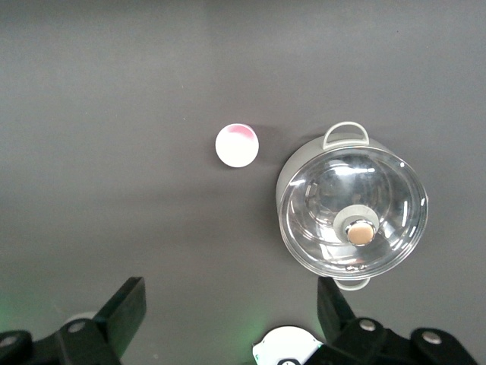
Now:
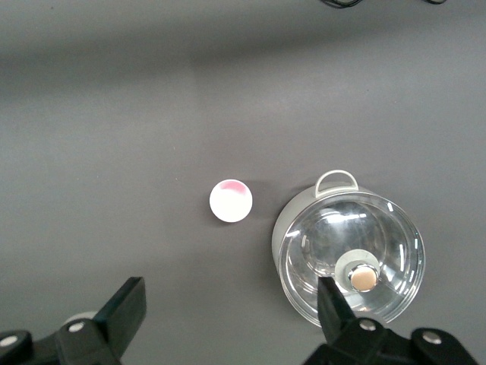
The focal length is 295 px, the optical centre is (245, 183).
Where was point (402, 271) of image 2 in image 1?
[401, 228]
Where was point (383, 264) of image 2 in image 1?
[383, 220]
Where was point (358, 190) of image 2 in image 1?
[368, 145]
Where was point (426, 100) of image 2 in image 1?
[464, 47]
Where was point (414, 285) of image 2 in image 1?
[411, 243]
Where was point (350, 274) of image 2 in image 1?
[347, 228]
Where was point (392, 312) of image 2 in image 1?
[384, 266]
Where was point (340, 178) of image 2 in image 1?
[352, 130]
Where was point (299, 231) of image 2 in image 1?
[304, 180]
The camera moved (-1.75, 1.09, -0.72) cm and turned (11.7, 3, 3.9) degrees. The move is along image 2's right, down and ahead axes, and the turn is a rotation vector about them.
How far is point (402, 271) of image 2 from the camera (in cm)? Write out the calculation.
Same point in image 1: (401, 228)
Lens distortion: small
Without the rotation = (401, 228) rotated by (-11.7, -3, -3.9) degrees = (394, 280)
Shift in y = 280 - 271 = 9 px, too small to triangulate
Estimated depth: about 50.4 cm
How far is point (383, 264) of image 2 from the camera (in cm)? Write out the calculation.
Same point in image 1: (383, 220)
Lens distortion: small
Without the rotation = (383, 220) rotated by (-11.7, -3, -3.9) degrees = (374, 273)
Shift in x = 374 - 383 = -9 px, too small to triangulate
Estimated depth: about 54.1 cm
